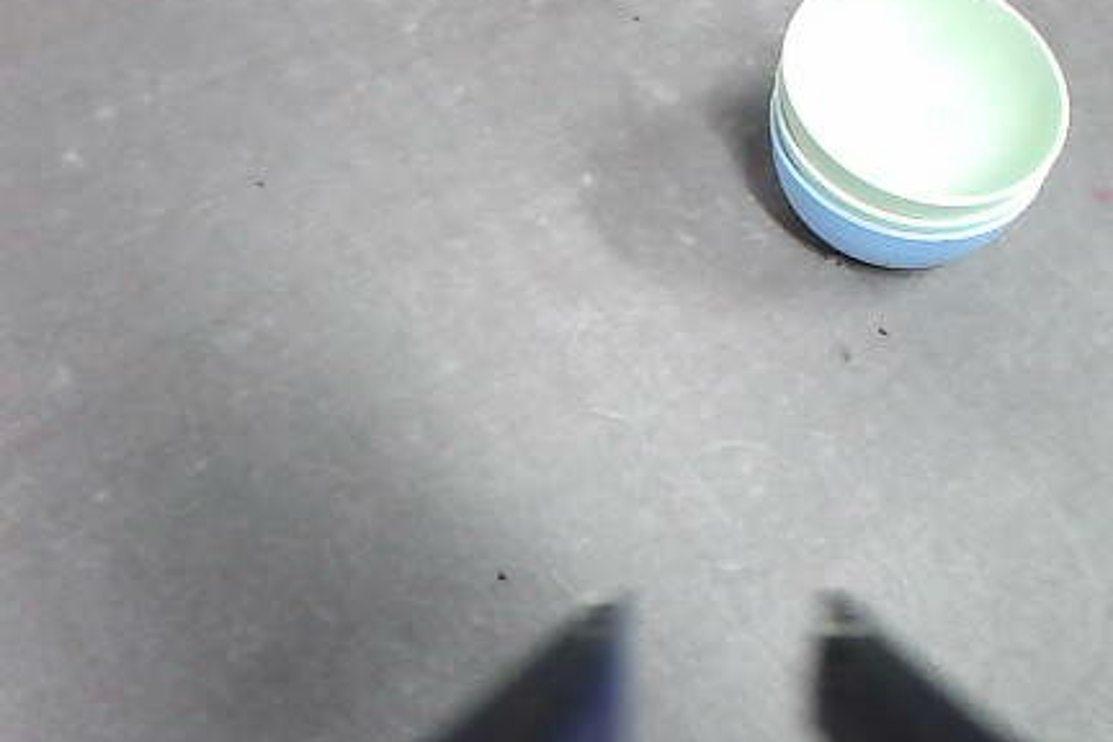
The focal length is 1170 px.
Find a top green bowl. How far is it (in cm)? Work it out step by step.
Position in the image: (921, 86)
Edges: (781, 87), (1065, 87)
Apparent size = 1065 - 781 = 284 px
Physical size ≈ 13.7 cm
Depth = focal length × physical size / apparent size = 1170 × 13.7 / 284 = 56.4 cm
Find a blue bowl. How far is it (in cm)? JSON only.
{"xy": [851, 233], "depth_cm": 56.3}
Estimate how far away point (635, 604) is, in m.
0.481
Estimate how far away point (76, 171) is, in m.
0.567
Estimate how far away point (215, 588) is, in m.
0.464
